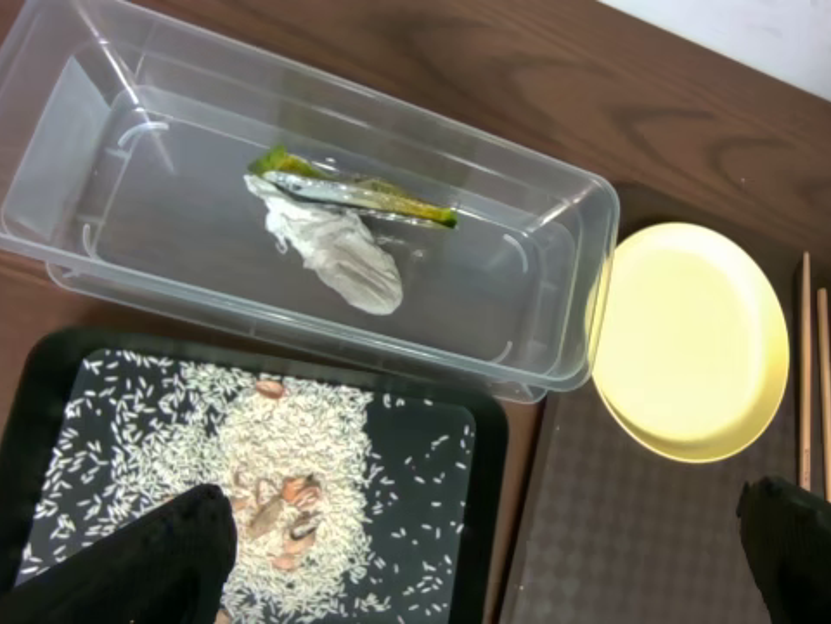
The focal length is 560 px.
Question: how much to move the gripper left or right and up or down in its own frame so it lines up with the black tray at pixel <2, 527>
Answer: Left: 25.7 centimetres, down: 16.3 centimetres.

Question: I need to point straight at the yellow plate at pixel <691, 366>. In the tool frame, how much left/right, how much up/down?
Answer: Right: 16.8 centimetres, down: 16.5 centimetres.

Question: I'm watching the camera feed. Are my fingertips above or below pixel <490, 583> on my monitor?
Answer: Above.

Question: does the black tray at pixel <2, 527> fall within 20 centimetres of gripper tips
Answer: Nope.

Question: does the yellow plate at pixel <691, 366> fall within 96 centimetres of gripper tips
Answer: Yep.

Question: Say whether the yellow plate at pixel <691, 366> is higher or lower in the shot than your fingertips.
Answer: Higher.

